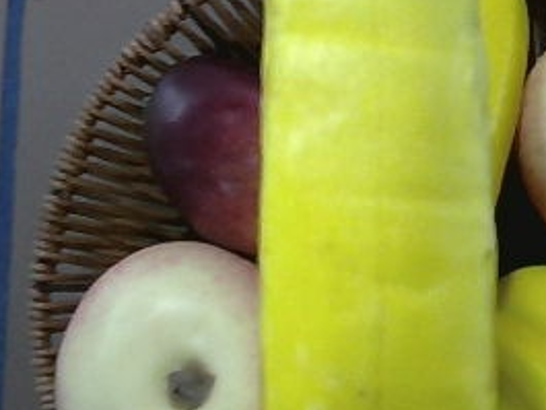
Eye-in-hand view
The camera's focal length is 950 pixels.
Q: What's the depth of the point at (x=534, y=371) in this frame in cm? Tell me briefly.
A: That's 21.4 cm.
Q: distance camera the point at (x=431, y=139)
[cm] Tell me briefly.
A: 13.8 cm or so.
Q: Camera-to-point at (x=392, y=215) range in cm? Tell me briefly.
A: The depth is 13.6 cm.
Q: Please give distance of the point at (x=384, y=219) from the point at (x=431, y=139). [cm] Tell me briefly.
A: 1.4 cm
Q: Give an estimate of the distance between the point at (x=392, y=215) and the point at (x=3, y=29). [cm] Tell me briefly.
A: About 30.9 cm apart.
